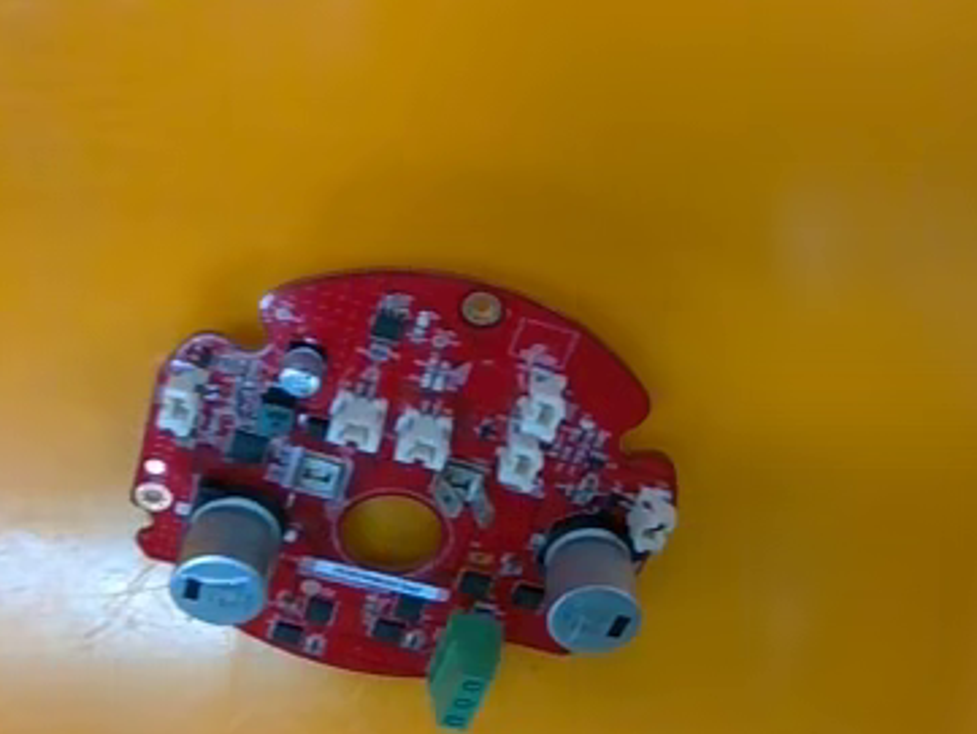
Q1. the circuit board how wide
Tell me briefly.
A1. The span of the circuit board from edge to edge is 89 mm.

